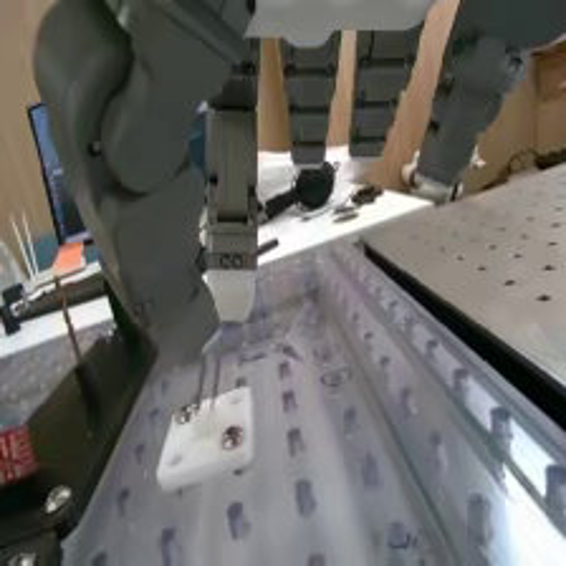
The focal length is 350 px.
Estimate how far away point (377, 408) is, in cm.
14.9
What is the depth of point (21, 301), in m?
0.96
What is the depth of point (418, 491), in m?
0.11
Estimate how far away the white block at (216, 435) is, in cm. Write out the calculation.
Real span ≈ 4.1 cm
Edge pixels: (159, 455), (250, 424)
Apparent span = sqrt((250 - 159)^2 + (455 - 424)^2) = 96 px
Depth = focal length * real span / apparent span = 350 * 4.1 / 96 = 14.9 cm
